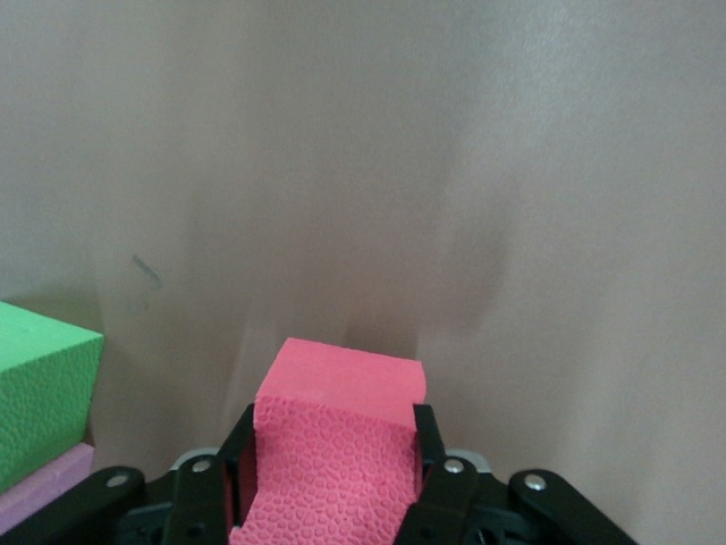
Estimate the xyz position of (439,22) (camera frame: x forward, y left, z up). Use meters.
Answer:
(0.189, -0.032, 0.111)

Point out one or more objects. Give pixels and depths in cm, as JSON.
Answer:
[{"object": "green block", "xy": [40, 392], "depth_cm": 18.8}, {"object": "red block", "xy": [337, 436], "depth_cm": 13.9}, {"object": "brown table", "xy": [454, 170], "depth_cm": 19.5}]

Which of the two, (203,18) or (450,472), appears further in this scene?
(203,18)

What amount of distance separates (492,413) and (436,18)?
179mm

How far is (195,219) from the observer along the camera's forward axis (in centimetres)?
21.0

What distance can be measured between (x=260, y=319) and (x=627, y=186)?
176 millimetres

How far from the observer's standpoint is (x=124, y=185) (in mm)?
212

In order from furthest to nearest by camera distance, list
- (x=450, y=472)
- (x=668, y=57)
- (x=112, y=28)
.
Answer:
(x=112, y=28) → (x=668, y=57) → (x=450, y=472)

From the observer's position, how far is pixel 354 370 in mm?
166

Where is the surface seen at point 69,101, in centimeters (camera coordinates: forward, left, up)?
(21.0, 14.3, 8.5)

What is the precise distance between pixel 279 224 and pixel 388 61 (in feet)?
0.286

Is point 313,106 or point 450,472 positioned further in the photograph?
point 313,106

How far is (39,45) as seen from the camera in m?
0.209

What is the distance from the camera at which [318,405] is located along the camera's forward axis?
139 millimetres

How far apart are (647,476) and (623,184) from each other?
0.438ft

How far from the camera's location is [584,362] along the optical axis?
198 mm

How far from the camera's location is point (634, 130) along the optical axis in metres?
0.186

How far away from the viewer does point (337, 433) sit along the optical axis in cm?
13.9
